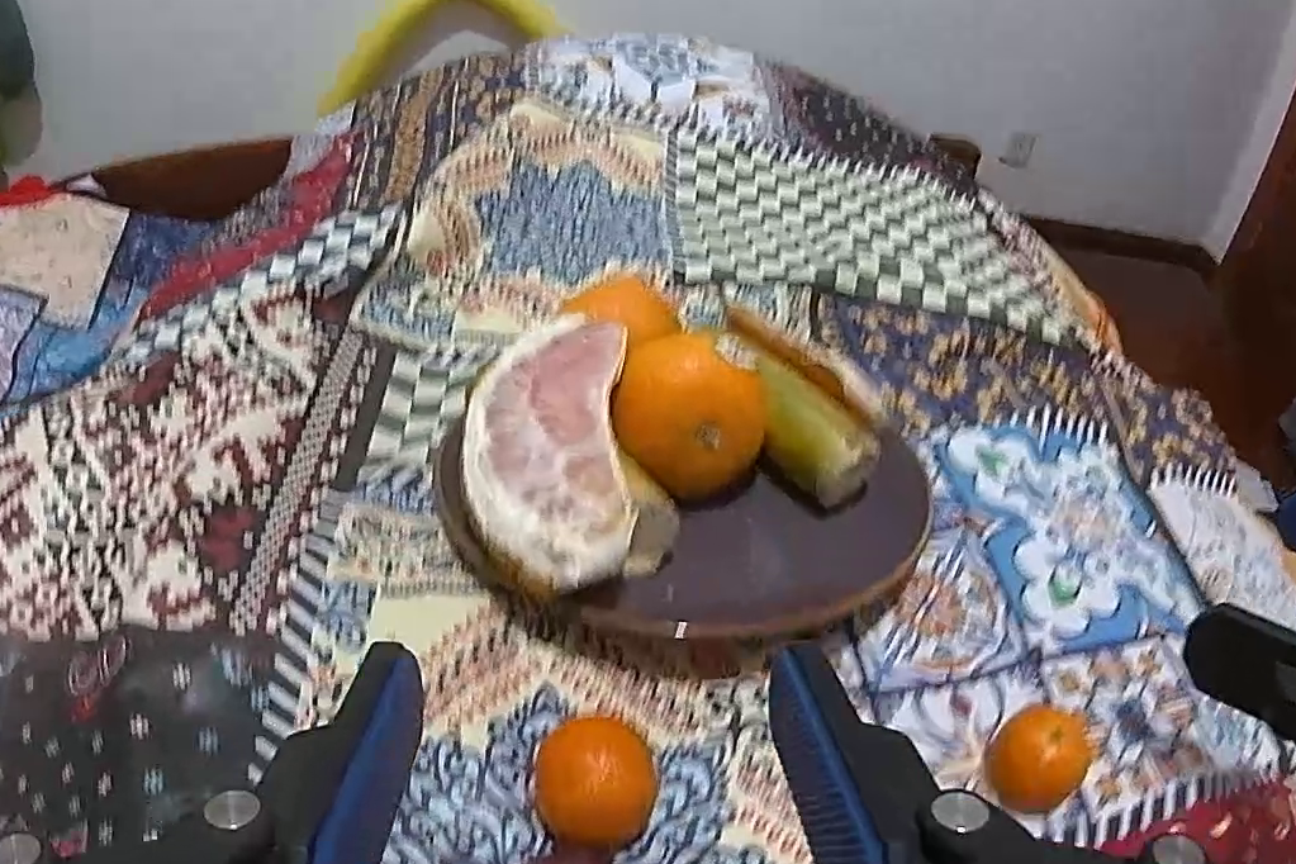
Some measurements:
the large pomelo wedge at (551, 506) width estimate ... 2in
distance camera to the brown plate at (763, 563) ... 11in
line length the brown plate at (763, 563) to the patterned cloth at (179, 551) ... 8in
